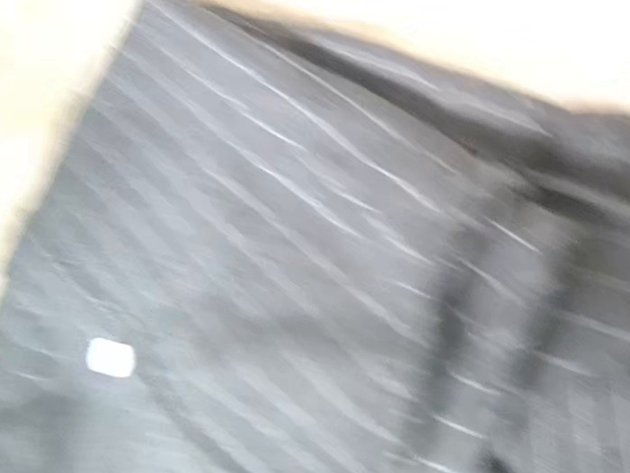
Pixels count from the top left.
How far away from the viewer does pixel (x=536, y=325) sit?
0.151 m

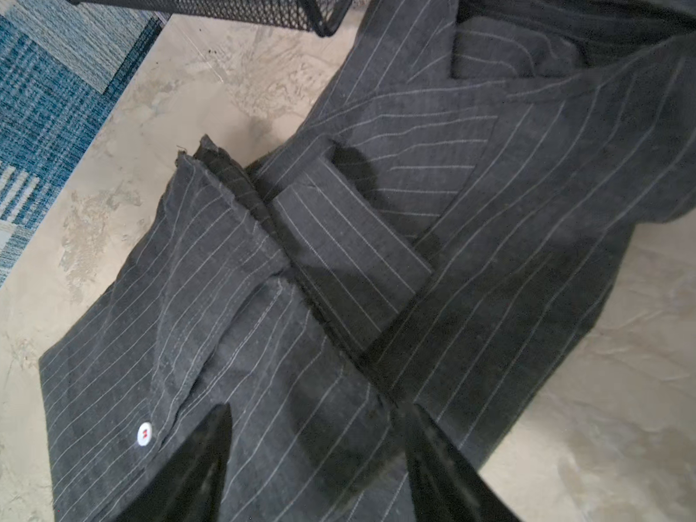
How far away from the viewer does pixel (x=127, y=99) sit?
0.333 m

